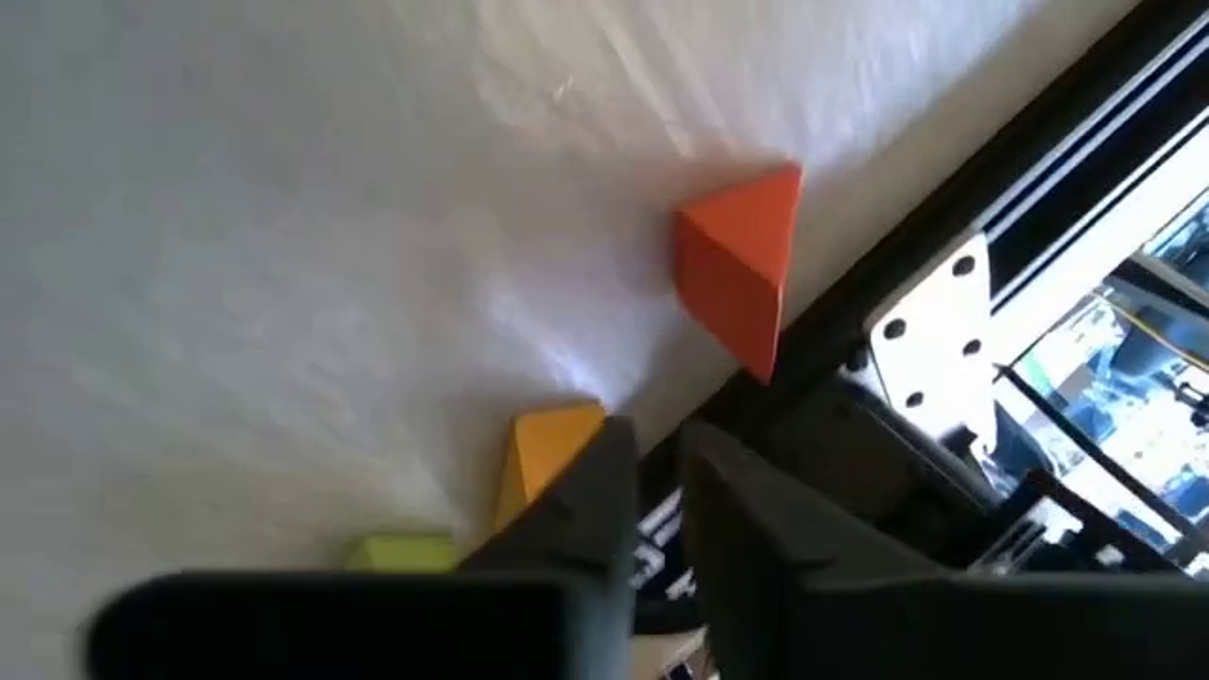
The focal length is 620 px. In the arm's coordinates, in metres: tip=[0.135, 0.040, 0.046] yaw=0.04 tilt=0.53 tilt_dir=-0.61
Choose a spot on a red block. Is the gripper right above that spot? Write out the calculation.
Red block: at (737, 223)
Where the gripper would land: (546, 277)
Offset right in the image ≈ 0.046 m
Offset up in the image ≈ 0.009 m
Image right, in the arm's axes = (cos(yaw), sin(yaw)) = (cos(0.04), sin(0.04)) = (0.999, 0.040)
Image up, in the arm's axes = (-sin(yaw), cos(yaw)) = (-0.040, 0.999)
Move = offset right × image right + offset up × image up = 0.046 × (0.999, 0.040) + 0.009 × (-0.040, 0.999) = (0.046, 0.011) m
Target = tip + move = (0.135, 0.040) + (0.046, 0.011) = (0.181, 0.051) m
Length of the move = √(0.046² + 0.011²) = 0.047 m
Lined up (within 0.02 m)? 0.047 ≥ 0.02, so no
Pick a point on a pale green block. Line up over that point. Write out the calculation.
Pale green block: at (388, 554)
Where the gripper would land: (546, 277)
Offset right in the image ≈ -0.055 m
Offset up in the image ≈ -0.070 m
Image right, in the arm's axes = (cos(yaw), sin(yaw)) = (cos(0.04), sin(0.04)) = (0.999, 0.040)
Image up, in the arm's axes = (-sin(yaw), cos(yaw)) = (-0.040, 0.999)
Move = offset right × image right + offset up × image up = -0.055 × (0.999, 0.040) + (-0.070) × (-0.040, 0.999) = (-0.052, -0.072) m
Target = tip + move = (0.135, 0.040) + (-0.052, -0.072) = (0.083, -0.032) m
Length of the move = √((-0.052)² + (-0.072)²) = 0.089 m
Lined up before moving (within 0.02 m)? 0.089 ≥ 0.02, so no
